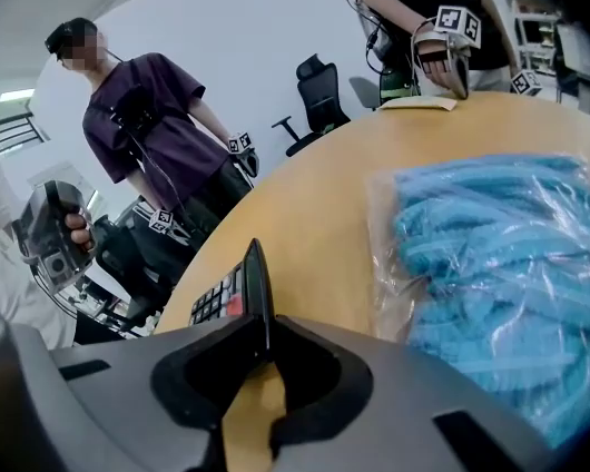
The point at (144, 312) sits 859 millimeters from the camera.
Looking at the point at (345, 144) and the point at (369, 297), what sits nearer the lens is the point at (369, 297).
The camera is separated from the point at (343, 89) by 1158 millimeters.
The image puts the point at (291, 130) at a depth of 1475 millimeters.
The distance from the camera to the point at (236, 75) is 1102 millimeters.
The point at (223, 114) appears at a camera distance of 1218 millimeters.
